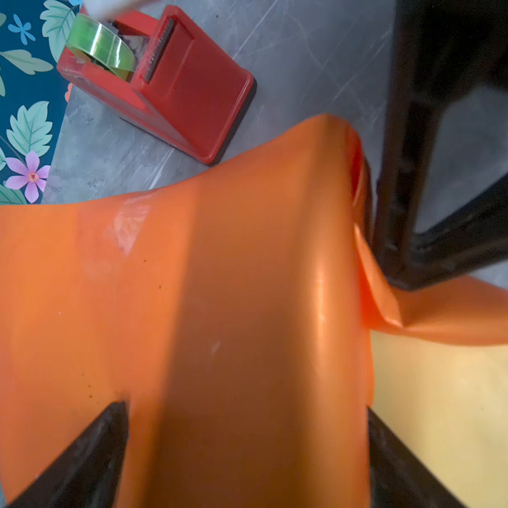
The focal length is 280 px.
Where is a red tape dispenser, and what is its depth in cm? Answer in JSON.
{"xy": [147, 64], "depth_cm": 15.0}
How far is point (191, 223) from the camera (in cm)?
10.4
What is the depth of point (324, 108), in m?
0.165
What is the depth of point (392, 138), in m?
0.061
